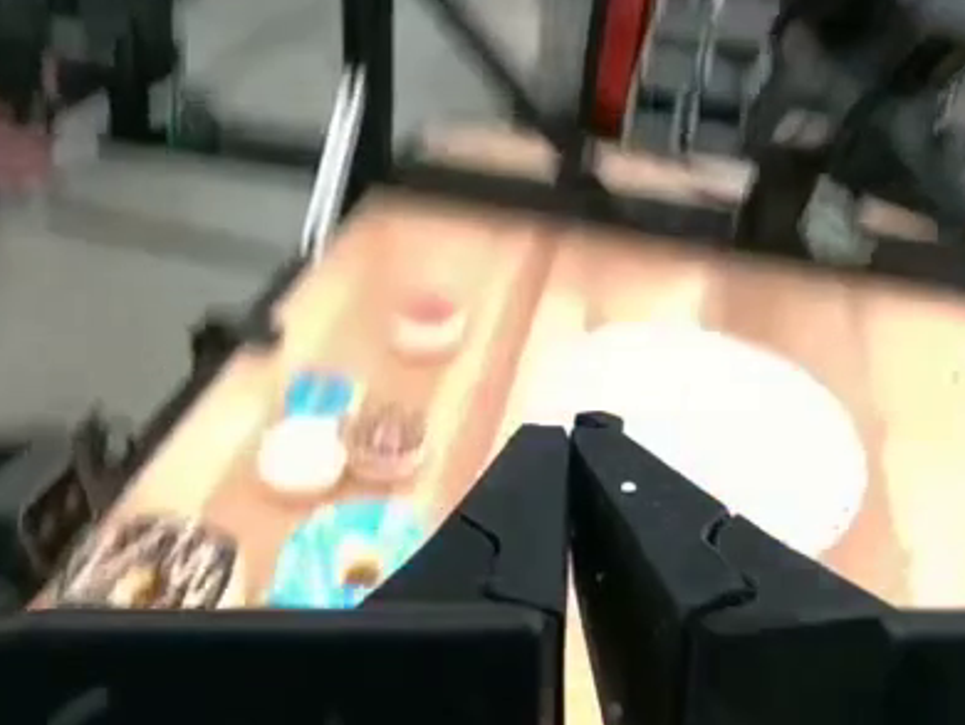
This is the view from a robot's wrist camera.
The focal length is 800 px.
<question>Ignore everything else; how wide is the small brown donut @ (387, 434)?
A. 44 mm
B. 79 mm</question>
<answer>A</answer>
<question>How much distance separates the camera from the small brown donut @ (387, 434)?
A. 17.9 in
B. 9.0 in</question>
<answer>A</answer>
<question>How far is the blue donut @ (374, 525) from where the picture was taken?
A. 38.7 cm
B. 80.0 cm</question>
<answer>A</answer>
